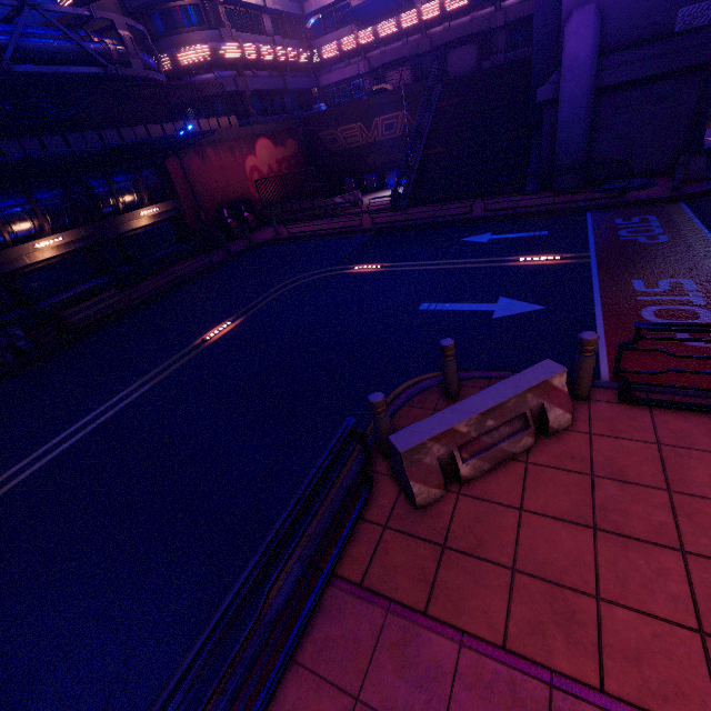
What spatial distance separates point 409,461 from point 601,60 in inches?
716

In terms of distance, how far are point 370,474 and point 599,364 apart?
439 centimetres

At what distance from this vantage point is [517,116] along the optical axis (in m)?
19.2

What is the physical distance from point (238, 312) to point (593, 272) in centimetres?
1041

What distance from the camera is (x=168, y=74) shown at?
22281 millimetres

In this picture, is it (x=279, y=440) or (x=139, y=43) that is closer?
(x=279, y=440)

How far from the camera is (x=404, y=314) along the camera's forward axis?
30.2 ft

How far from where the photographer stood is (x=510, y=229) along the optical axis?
13.2m

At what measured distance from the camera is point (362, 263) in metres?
13.6

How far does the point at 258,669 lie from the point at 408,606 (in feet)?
4.72

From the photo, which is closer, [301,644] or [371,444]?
[301,644]

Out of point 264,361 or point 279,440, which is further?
point 264,361

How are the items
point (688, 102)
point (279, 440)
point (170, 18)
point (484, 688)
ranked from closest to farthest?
point (484, 688) < point (279, 440) < point (688, 102) < point (170, 18)

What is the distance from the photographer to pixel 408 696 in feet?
9.65

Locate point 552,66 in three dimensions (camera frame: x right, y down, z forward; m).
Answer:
(9.13, -13.39, 16.45)

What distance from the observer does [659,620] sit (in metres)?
3.00

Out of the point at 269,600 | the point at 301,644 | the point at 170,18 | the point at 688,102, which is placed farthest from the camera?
the point at 170,18

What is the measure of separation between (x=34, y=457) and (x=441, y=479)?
829cm

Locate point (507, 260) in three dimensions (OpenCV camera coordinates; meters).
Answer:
(4.61, -2.89, 10.80)

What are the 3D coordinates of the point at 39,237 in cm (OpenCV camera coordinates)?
(-1420, -531, 1597)

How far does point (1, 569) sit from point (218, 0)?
29.5 metres

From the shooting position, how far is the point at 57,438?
779cm

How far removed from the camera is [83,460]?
6906 millimetres
